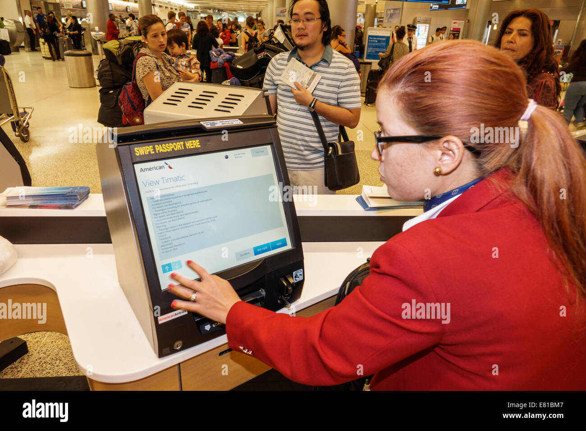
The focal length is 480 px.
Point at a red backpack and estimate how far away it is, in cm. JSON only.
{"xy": [132, 100], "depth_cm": 288.8}
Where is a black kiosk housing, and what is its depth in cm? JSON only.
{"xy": [136, 239], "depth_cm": 96.5}
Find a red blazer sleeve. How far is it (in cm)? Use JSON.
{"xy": [344, 327], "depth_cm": 86.7}
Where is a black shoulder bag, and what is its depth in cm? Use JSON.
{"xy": [338, 160], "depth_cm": 212.3}
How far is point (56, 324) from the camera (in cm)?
144.0
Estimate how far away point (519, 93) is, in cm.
89.3
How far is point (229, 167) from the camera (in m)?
1.085
